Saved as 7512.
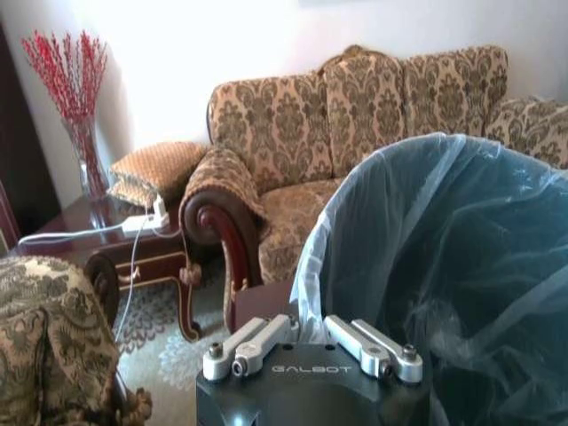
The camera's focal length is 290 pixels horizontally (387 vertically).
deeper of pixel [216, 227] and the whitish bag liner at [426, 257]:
Pixel [216, 227]
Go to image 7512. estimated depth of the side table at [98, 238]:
1.4 m
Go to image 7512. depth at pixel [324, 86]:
1.9 m
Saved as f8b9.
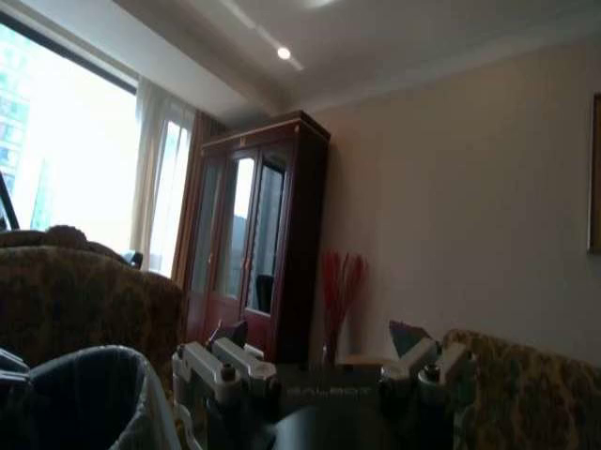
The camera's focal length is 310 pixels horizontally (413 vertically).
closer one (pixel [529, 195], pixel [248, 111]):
Pixel [529, 195]
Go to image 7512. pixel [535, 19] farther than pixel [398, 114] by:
0.3 m
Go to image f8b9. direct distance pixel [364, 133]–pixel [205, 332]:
2.0 m
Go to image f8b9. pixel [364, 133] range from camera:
2.6 m
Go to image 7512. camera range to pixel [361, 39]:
2.1 m
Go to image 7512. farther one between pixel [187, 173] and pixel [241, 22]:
Pixel [241, 22]
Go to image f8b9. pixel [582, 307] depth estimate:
1.6 m
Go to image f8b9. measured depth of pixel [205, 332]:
2.9 m
